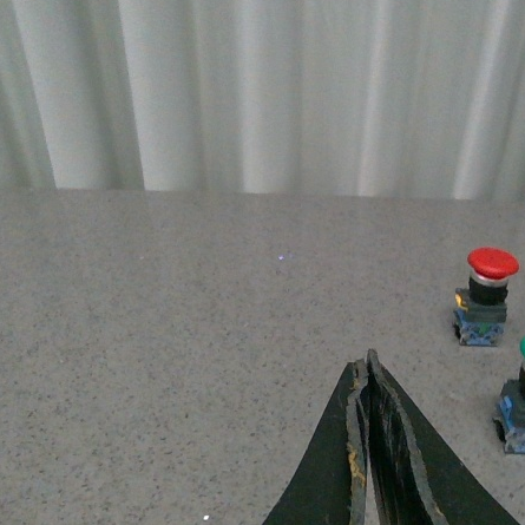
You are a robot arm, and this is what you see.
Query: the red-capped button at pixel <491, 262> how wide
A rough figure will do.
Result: 4 cm
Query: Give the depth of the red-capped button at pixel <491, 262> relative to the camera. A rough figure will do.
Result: 36 cm
